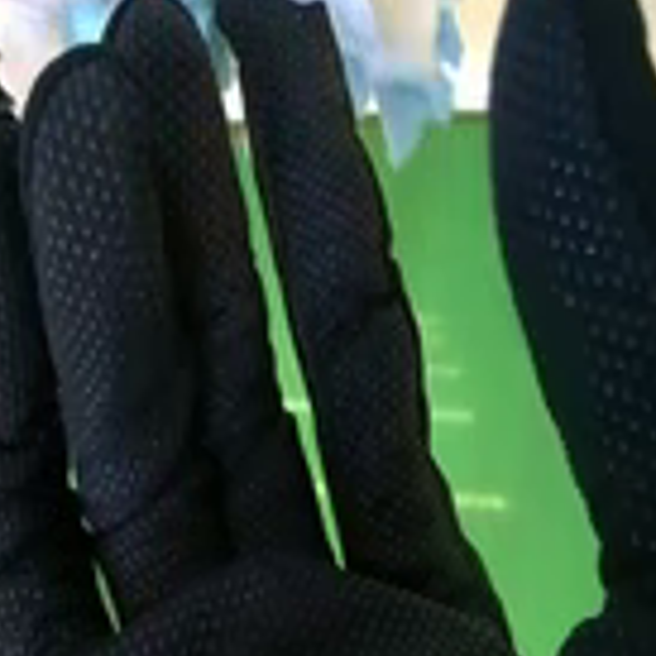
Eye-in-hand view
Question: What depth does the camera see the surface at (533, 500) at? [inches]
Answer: 31 inches.

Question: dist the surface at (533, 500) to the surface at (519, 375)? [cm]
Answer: 10 centimeters.

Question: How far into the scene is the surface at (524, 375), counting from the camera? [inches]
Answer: 31 inches.

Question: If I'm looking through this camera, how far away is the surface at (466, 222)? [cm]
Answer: 79 centimeters.

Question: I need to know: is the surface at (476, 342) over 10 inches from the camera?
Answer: Yes.

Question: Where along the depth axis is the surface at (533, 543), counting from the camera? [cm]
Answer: 78 centimeters.

